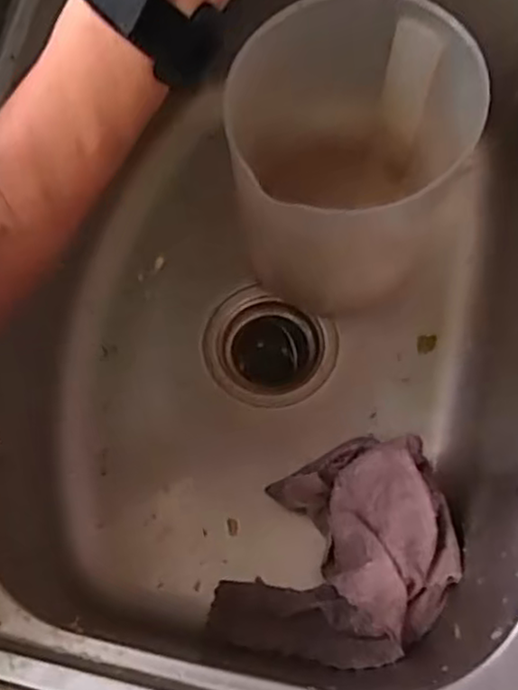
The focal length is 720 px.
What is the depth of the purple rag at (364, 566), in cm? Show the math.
Edge pixels: (221, 582), (459, 581)
Real size ≈ 16.9 cm
Size in the image = √((459 − 221)² + (582 − 581)²) = 238 px
Depth = focal length × real size ÷ size in the image = 720 × 16.9 ÷ 238 = 51.1 cm
